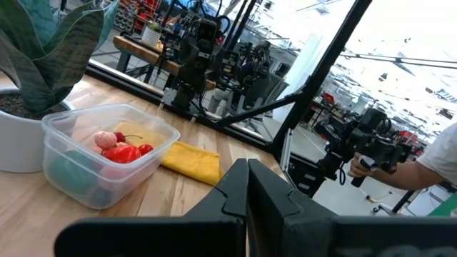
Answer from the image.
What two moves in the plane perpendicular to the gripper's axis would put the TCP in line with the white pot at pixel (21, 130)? 250 mm left, 35 mm down.
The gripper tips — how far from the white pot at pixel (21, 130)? 294 mm.
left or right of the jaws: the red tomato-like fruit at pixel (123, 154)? Left.
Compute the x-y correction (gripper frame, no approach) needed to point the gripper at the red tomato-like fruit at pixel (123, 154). 163 mm left, 89 mm down.
